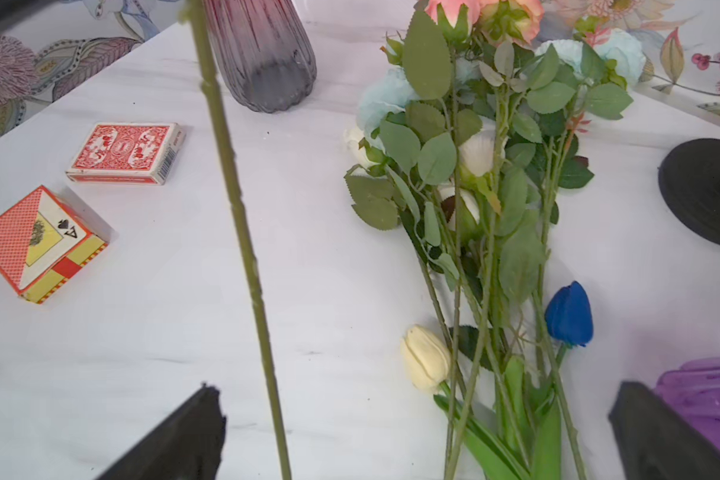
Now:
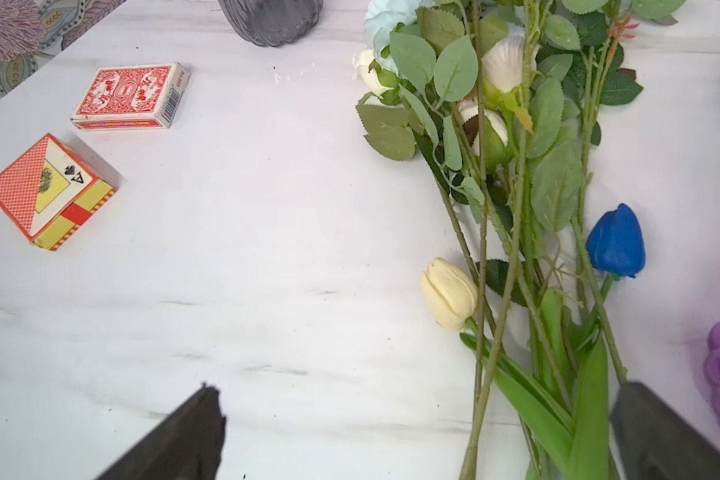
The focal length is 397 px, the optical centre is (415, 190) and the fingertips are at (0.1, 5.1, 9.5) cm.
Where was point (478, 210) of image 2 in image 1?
[452, 282]
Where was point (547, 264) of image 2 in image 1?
[511, 333]
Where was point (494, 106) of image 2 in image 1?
[468, 186]
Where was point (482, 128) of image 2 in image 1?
[457, 207]
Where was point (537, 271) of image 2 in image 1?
[502, 339]
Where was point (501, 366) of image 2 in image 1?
[470, 426]
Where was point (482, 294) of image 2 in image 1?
[454, 359]
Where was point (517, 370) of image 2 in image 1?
[483, 431]
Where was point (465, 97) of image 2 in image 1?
[444, 180]
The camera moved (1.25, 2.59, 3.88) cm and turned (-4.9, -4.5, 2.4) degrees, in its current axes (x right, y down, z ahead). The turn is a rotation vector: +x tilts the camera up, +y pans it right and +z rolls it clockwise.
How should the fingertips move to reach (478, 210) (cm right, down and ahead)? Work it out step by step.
In image 1: (452, 282)
Lens distortion: small, but non-square pixels can throw off triangulation
Depth ≈ 29.5 cm
Right of the camera = (x - centre x) × depth / focal length = (478 - 415) × 29.5 / 397 = 4.7 cm
Down from the camera = (y - centre y) × depth / focal length = (210 - 190) × 29.5 / 397 = 1.5 cm
From the fingertips = (right, down, depth) - fingertips = (4.7, 1.5, 29.5) - (0.1, 5.1, 9.5) = (4.6, -3.6, 20.0) cm
Between the fingers? no
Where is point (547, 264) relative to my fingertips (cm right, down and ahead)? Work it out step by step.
In image 1: (511, 333)
Lens distortion: small, but non-square pixels can throw off triangulation
Depth ≈ 27.6 cm
Right of the camera ≈ 9.2 cm
Down from the camera ≈ 4.8 cm
From the fingertips = (right, down, depth) - fingertips = (9.2, 4.8, 27.6) - (0.1, 5.1, 9.5) = (9.1, -0.3, 18.1) cm
Between the fingers? no
